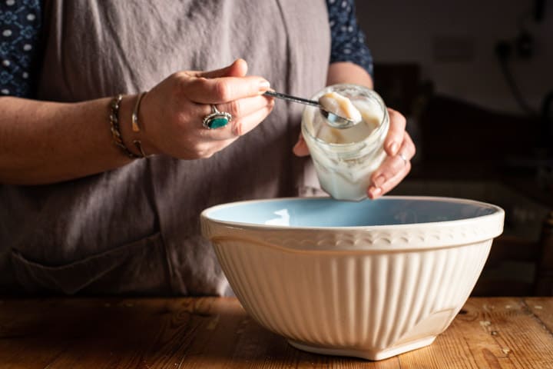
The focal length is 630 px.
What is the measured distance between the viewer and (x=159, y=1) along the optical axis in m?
0.79

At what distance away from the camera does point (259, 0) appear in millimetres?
831

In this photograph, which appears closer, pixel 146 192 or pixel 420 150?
pixel 146 192

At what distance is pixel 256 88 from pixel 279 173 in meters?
0.25

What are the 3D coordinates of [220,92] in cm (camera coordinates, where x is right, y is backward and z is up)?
(-5, -57, 8)

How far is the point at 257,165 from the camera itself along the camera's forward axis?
833 mm

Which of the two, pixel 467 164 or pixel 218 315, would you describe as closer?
pixel 218 315

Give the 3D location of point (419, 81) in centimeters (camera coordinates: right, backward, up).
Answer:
(66, -288, 47)

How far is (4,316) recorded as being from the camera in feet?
2.39

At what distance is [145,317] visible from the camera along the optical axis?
28.1 inches

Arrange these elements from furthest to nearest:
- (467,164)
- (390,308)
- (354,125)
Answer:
1. (467,164)
2. (354,125)
3. (390,308)

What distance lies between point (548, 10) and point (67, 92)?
102 inches

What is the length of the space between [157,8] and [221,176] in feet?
0.74

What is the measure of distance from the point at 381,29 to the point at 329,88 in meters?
2.29

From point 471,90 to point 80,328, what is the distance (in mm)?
2506

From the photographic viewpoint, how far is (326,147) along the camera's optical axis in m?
0.70

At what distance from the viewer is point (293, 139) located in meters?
0.84

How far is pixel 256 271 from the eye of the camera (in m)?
0.55

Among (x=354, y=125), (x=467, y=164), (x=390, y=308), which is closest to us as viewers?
(x=390, y=308)

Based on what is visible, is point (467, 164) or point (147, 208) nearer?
point (147, 208)

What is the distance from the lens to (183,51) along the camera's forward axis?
79 cm

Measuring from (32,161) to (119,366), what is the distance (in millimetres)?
288

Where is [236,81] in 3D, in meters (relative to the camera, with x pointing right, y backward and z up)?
(-0.04, -0.58, 0.09)
